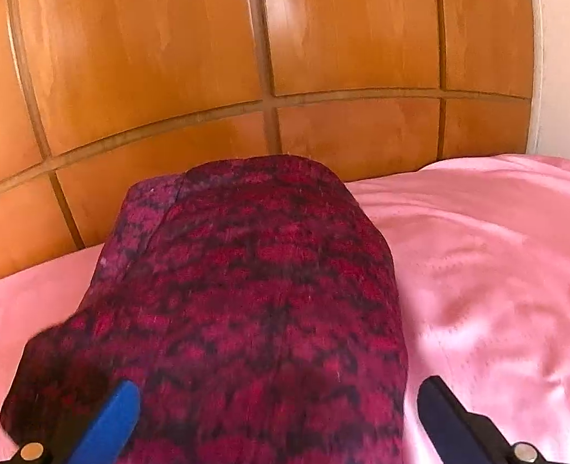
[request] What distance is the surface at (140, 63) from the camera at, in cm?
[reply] Close to 44.3 cm.
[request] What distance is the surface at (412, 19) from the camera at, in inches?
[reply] The depth is 20.8 in.
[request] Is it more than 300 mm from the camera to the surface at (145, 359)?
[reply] No
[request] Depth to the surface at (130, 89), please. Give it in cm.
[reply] About 45.7 cm.
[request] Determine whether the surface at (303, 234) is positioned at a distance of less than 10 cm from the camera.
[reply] No
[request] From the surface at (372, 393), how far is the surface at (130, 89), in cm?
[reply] I'd say 51.7 cm.
